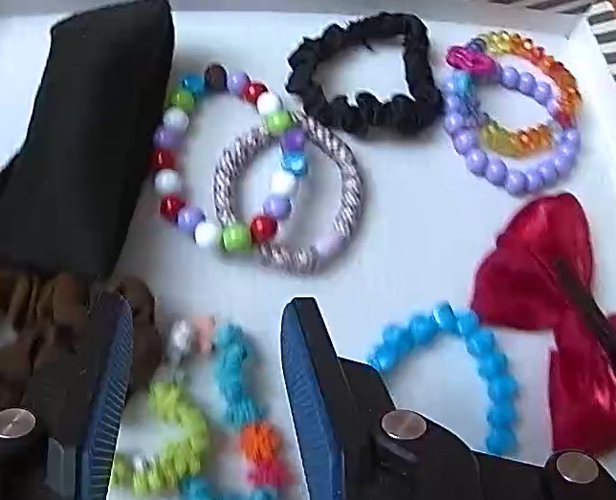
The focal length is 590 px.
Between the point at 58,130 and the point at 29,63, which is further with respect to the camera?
the point at 29,63

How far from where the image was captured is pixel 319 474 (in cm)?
8.5

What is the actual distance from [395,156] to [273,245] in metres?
0.065

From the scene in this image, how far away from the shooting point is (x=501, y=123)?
0.245 meters

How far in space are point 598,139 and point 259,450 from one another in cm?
20.4

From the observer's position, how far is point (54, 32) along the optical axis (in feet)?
0.617

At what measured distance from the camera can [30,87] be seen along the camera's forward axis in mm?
209

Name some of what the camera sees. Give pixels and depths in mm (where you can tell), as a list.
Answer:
- black pouch (81, 134): 169 mm
- multicolored bead bracelet (224, 168)
- black scrunchie (361, 73): 239 mm
- silver braided band (312, 199)

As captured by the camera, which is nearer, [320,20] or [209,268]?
[209,268]

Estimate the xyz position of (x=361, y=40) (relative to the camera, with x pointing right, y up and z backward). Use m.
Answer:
(0.024, 0.088, -0.239)

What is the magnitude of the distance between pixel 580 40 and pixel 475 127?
9.8cm

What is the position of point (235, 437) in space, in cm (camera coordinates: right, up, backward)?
(-2.1, -5.9, -17.7)

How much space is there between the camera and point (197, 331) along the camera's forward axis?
0.186 m

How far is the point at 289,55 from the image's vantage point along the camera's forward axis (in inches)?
8.86

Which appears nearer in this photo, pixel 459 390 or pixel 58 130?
pixel 58 130

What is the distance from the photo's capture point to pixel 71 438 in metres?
0.077

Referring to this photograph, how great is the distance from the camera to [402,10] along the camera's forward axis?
24.9 cm

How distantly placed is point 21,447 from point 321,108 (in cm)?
17.5
